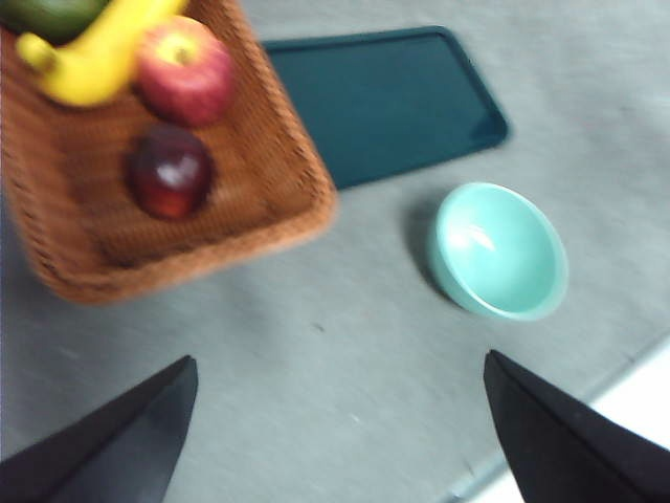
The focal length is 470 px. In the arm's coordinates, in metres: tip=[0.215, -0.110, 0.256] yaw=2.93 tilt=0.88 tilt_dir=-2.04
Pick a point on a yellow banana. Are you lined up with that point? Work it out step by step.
Yellow banana: pixel (99, 53)
Going straight down, the gripper lands at: (244, 451)
Error right in the image ≈ -0.132 m
Error up in the image ≈ 0.250 m
Image right, in the arm's axes = (cos(yaw), sin(yaw)) = (cos(2.93), sin(2.93)) = (-0.978, 0.210)
Image up, in the arm's axes = (-sin(yaw), cos(yaw)) = (-0.210, -0.978)
Move = error right × image right + error up × image up = -0.132 × (-0.978, 0.210) + 0.250 × (-0.210, -0.978) = (0.077, -0.272) m
Goal = tip + move = (0.215, -0.110) + (0.077, -0.272) = (0.292, -0.382) m
Distance to move = √(0.077² + (-0.272)²) = 0.283 m
Lined up (within 0.02 m)? 0.283 ≥ 0.02, so no
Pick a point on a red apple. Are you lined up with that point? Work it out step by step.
Red apple: pixel (185, 71)
Going straight down, the gripper lands at: (244, 451)
Error right in the image ≈ -0.073 m
Error up in the image ≈ 0.238 m
Image right, in the arm's axes = (cos(yaw), sin(yaw)) = (cos(2.93), sin(2.93)) = (-0.978, 0.210)
Image up, in the arm's axes = (-sin(yaw), cos(yaw)) = (-0.210, -0.978)
Move = error right × image right + error up × image up = -0.073 × (-0.978, 0.210) + 0.238 × (-0.210, -0.978) = (0.021, -0.248) m
Goal = tip + move = (0.215, -0.110) + (0.021, -0.248) = (0.236, -0.358) m
Distance to move = √(0.021² + (-0.248)²) = 0.249 m
Lined up (within 0.02 m)? 0.249 ≥ 0.02, so no
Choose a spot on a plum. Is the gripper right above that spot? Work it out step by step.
Plum: pixel (170, 171)
Going straight down, the gripper lands at: (244, 451)
Error right in the image ≈ -0.071 m
Error up in the image ≈ 0.160 m
Image right, in the arm's axes = (cos(yaw), sin(yaw)) = (cos(2.93), sin(2.93)) = (-0.978, 0.210)
Image up, in the arm's axes = (-sin(yaw), cos(yaw)) = (-0.210, -0.978)
Move = error right × image right + error up × image up = -0.071 × (-0.978, 0.210) + 0.160 × (-0.210, -0.978) = (0.036, -0.171) m
Goal = tip + move = (0.215, -0.110) + (0.036, -0.171) = (0.251, -0.281) m
Distance to move = √(0.036² + (-0.171)²) = 0.175 m
Lined up (within 0.02 m)? 0.175 ≥ 0.02, so no
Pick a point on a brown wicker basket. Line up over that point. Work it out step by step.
Brown wicker basket: pixel (284, 157)
Going straight down, the gripper lands at: (244, 451)
Error right in the image ≈ 0.005 m
Error up in the image ≈ 0.206 m
Image right, in the arm's axes = (cos(yaw), sin(yaw)) = (cos(2.93), sin(2.93)) = (-0.978, 0.210)
Image up, in the arm's axes = (-sin(yaw), cos(yaw)) = (-0.210, -0.978)
Move = error right × image right + error up × image up = 0.005 × (-0.978, 0.210) + 0.206 × (-0.210, -0.978) = (-0.048, -0.200) m
Goal = tip + move = (0.215, -0.110) + (-0.048, -0.200) = (0.167, -0.310) m
Distance to move = √((-0.048)² + (-0.200)²) = 0.206 m
Lined up already (within 0.02 m)? 0.206 ≥ 0.02, so no
